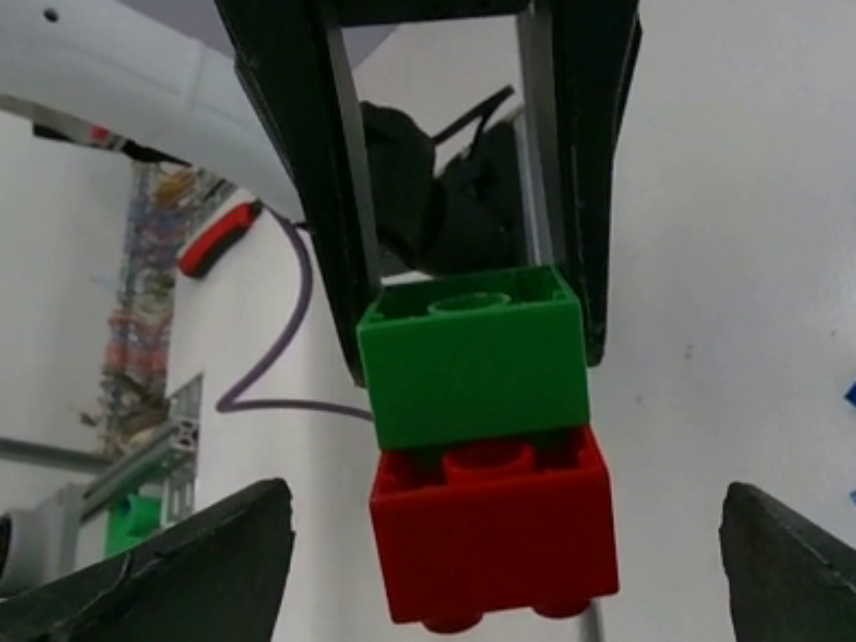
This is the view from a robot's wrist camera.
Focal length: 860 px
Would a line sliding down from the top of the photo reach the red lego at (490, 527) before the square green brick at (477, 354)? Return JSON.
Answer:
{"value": "no"}
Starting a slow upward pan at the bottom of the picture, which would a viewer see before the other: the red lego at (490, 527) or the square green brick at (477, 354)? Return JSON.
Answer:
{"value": "the red lego"}
